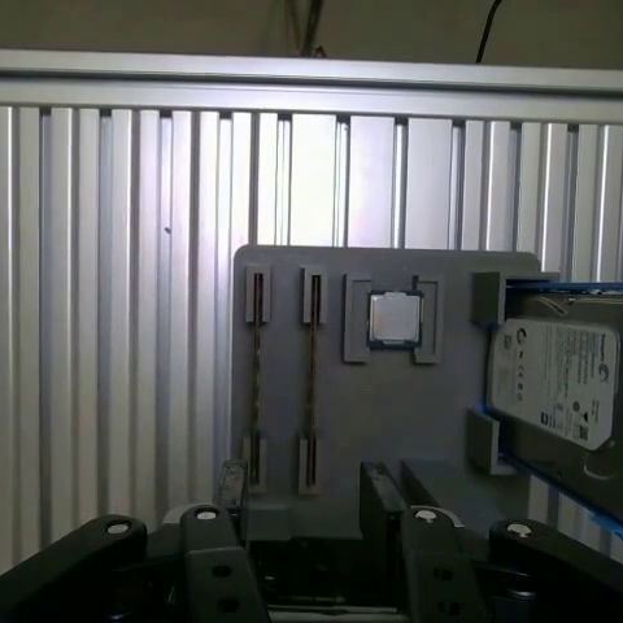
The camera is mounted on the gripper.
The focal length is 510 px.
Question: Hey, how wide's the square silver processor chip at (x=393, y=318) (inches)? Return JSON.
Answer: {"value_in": 1.3}

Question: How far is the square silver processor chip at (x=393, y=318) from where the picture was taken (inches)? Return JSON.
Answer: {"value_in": 13.1}

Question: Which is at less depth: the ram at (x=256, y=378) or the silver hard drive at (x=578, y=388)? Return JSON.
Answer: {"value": "silver hard drive"}

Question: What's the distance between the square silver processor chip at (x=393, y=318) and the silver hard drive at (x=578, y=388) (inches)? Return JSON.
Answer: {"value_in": 4.5}

